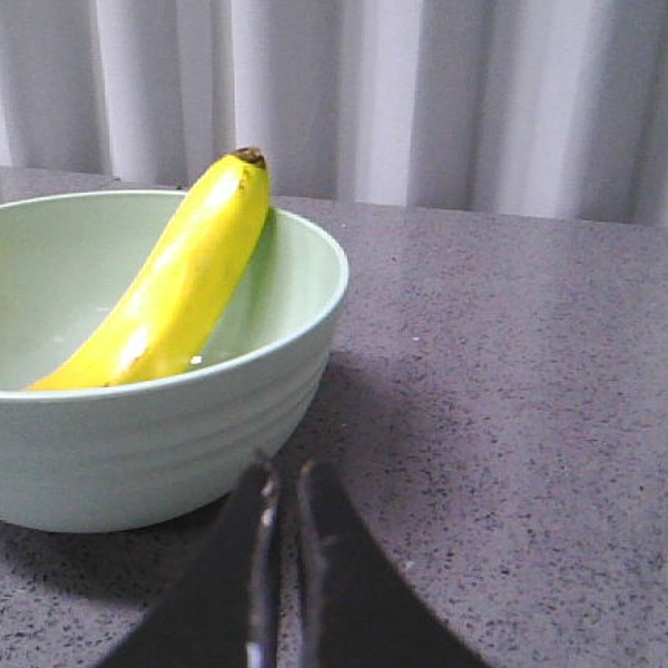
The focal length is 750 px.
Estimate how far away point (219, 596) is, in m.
0.078
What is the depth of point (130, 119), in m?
0.743
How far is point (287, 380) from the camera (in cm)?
25.2
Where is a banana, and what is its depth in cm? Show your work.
Position in the image: (161, 324)
Edges: (142, 268), (213, 326)
Apparent size = sqrt((213 - 142)**2 + (326 - 268)**2) = 92 px
Actual size ~ 4.2 cm
Depth = focal length * actual size / apparent size = 750 * 4.2 / 92 = 34.2 cm
